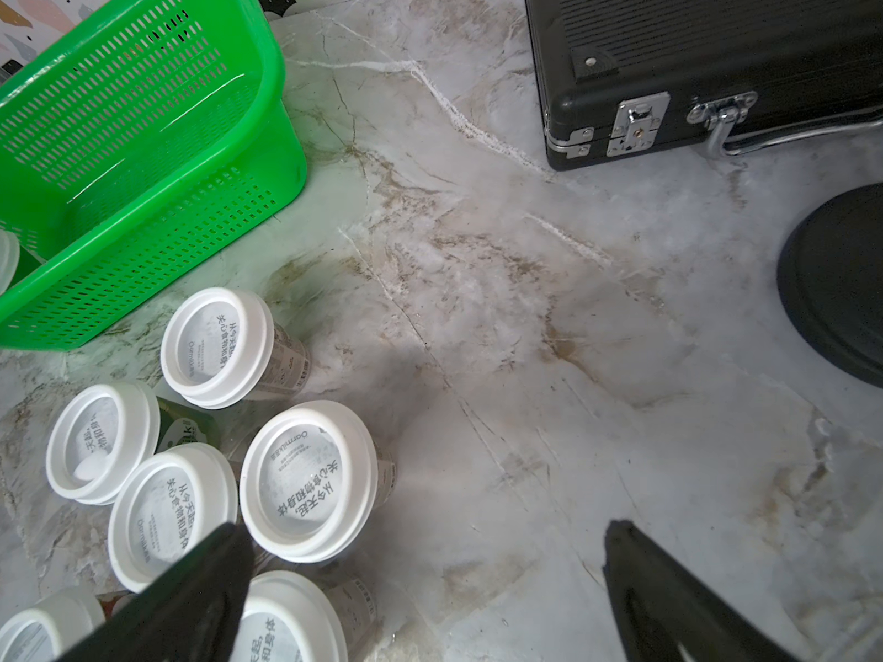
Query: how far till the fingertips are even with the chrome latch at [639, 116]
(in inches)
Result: Approximately 7.6 in
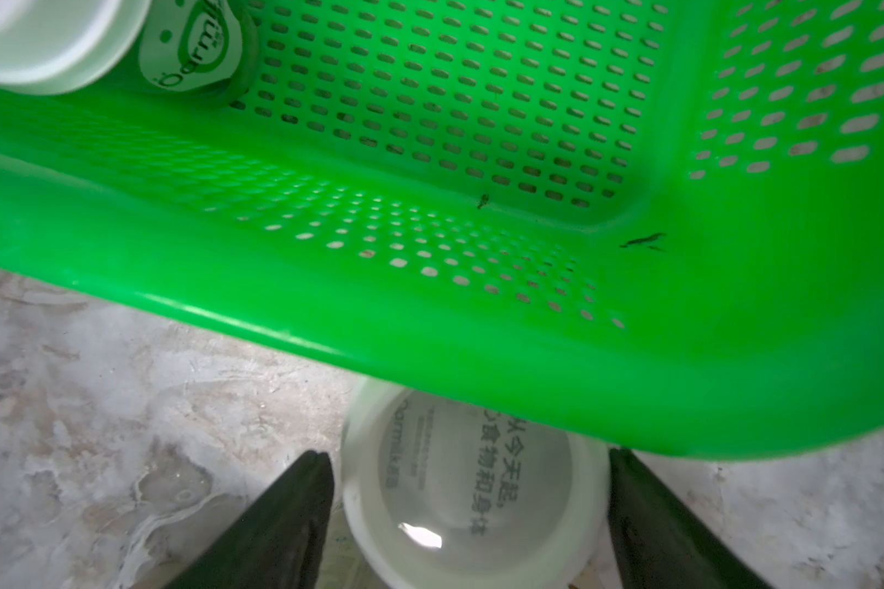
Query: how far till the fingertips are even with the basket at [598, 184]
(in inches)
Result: Approximately 3.5 in
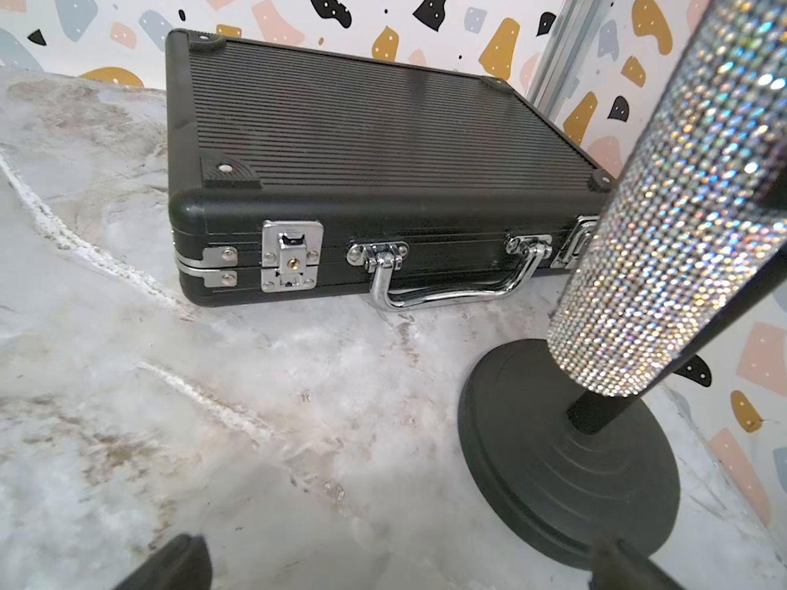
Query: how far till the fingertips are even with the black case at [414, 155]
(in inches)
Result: Approximately 7.7 in
